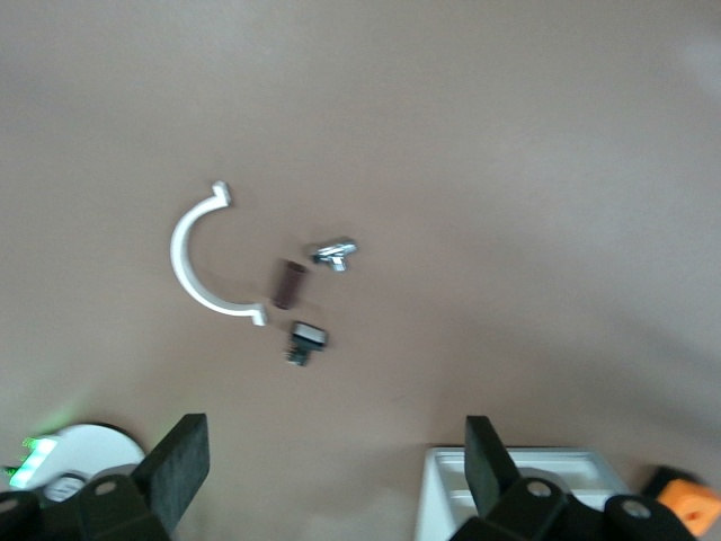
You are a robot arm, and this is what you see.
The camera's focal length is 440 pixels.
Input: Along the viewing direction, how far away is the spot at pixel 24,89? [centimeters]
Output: 51.3
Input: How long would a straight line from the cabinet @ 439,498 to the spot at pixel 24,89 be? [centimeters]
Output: 76.1
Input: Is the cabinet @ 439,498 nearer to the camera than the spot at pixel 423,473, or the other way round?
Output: cabinet @ 439,498
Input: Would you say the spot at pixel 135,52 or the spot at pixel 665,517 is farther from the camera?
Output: spot at pixel 135,52
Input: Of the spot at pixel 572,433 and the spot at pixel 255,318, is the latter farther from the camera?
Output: no
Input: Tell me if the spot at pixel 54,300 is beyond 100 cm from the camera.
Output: no
